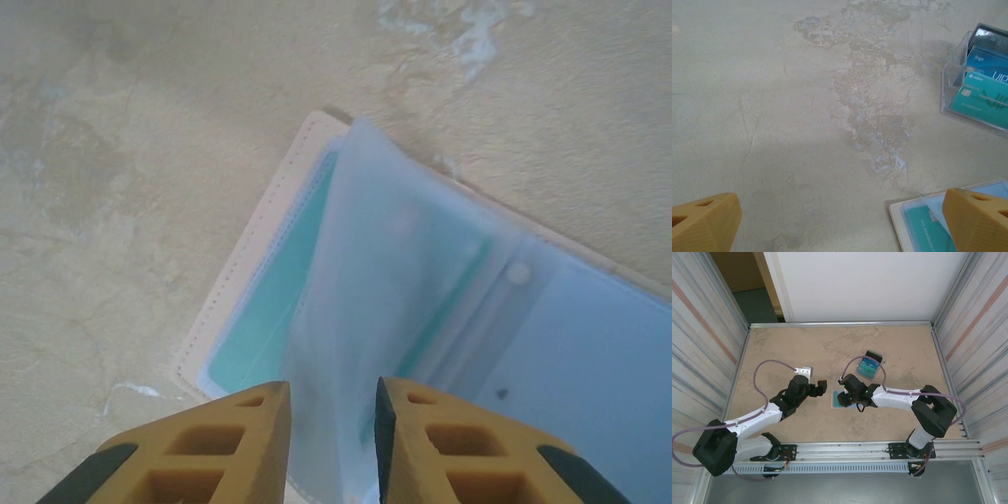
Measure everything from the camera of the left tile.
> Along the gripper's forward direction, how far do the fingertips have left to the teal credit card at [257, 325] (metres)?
Estimated 0.047 m.
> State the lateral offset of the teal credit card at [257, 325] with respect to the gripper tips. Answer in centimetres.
Should be 2.7 cm to the left.
